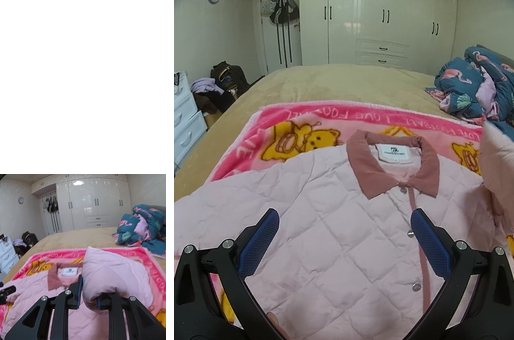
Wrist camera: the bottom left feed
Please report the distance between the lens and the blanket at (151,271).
around 32.4 centimeters

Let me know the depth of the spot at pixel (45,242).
around 111.3 centimeters

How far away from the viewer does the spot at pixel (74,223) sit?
around 234.0 centimeters

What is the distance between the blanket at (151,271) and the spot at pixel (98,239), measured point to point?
around 68.5 centimeters

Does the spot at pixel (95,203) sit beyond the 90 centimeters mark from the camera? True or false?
true

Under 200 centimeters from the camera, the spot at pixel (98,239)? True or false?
true

